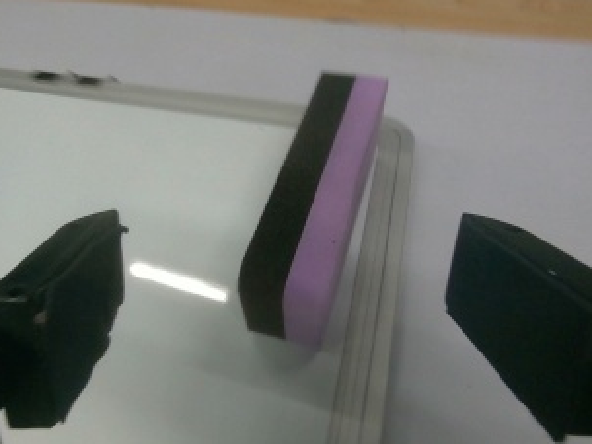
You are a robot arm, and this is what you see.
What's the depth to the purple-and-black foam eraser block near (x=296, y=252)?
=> 13.4 cm
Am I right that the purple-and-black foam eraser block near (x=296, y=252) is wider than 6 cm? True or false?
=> false
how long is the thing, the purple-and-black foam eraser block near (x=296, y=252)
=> 11.1 cm
